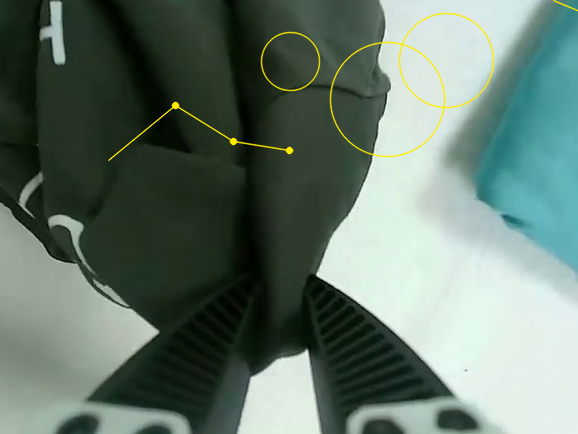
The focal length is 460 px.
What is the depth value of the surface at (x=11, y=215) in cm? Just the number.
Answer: 21.1
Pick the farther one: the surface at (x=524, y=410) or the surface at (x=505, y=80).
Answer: surface at (x=524, y=410)
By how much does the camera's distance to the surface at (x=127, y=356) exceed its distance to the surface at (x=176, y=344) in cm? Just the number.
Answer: 12.6
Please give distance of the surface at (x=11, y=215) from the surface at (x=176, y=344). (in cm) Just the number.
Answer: 15.2
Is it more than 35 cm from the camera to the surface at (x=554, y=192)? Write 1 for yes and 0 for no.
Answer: 0
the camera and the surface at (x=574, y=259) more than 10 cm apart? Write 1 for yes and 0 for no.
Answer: 1
